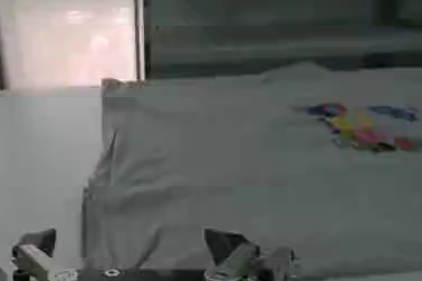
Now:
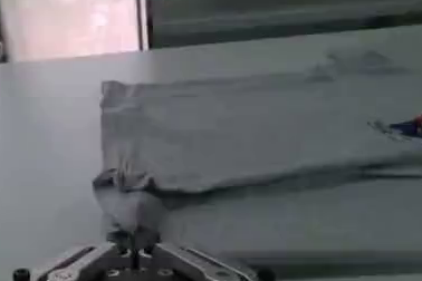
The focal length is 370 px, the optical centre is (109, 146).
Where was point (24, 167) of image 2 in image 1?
[1, 217]
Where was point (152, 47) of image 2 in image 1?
[150, 76]
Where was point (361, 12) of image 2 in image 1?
[360, 49]
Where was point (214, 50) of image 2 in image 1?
[213, 86]
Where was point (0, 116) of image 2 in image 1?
out of view
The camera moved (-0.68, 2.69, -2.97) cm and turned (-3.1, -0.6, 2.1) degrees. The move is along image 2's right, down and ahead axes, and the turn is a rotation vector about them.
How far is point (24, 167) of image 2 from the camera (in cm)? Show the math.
Same point in image 1: (1, 217)
Lens distortion: small
Corrected for the turn = (1, 217) rotated by (3.1, 0.6, -2.1) degrees = (8, 200)
Disparity in y = 200 - 167 = 33 px
Pixels from centre = 200 - 146 = 54 px
Depth = (focal length * move down - pixels from centre * move ahead) / disparity = (370 * 2.69 - 54 * (-2.97)) / 33 = (995.3 - (-160.38)) / 33 = 1155.68 / 33 = 35.0 cm
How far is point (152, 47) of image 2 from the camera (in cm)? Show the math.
Same point in image 1: (150, 76)
Lens distortion: small
Corrected for the turn = (150, 76) rotated by (3.1, 0.6, -2.1) degrees = (151, 53)
Disparity in y = 53 - 47 = 6 px, too small to triangulate
Depth ~ 108.9 cm
